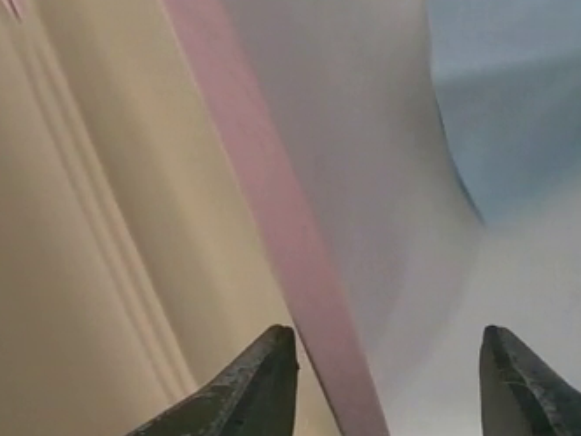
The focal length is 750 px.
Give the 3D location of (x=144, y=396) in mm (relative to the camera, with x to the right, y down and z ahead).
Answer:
(-34, 42, 182)

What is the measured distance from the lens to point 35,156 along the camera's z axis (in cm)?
18.1

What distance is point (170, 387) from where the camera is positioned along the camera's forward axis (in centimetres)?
18.3

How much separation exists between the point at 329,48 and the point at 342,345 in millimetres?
78

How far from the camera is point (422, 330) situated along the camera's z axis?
0.18 m

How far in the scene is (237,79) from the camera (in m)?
0.14

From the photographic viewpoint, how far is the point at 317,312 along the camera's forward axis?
13.4cm

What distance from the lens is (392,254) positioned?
0.594 ft

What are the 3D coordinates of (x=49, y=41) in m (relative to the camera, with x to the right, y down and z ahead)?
(-0.054, -0.040, 0.182)

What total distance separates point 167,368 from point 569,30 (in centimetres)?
12.1

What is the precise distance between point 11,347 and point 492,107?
0.378ft

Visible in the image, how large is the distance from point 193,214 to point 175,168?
11mm

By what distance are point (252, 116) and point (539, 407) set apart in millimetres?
72

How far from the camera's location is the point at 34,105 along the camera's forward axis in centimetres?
18.2

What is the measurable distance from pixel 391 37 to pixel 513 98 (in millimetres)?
33

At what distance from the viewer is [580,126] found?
16.7 centimetres

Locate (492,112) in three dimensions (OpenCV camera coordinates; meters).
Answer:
(0.046, -0.024, 0.166)

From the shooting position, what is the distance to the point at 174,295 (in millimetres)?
181
